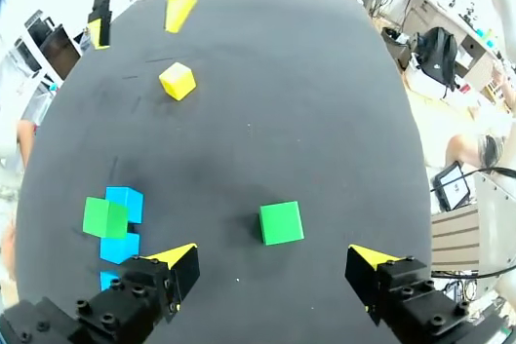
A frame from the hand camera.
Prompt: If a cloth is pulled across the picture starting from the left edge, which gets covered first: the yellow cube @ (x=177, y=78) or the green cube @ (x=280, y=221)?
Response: the yellow cube

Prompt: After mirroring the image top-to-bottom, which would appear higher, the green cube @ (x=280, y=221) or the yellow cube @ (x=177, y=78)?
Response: the green cube

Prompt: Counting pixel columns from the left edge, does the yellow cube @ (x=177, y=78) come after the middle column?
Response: no

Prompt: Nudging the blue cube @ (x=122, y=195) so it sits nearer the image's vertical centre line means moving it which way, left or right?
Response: right

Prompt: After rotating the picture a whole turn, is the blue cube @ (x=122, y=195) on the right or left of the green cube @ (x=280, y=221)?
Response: left

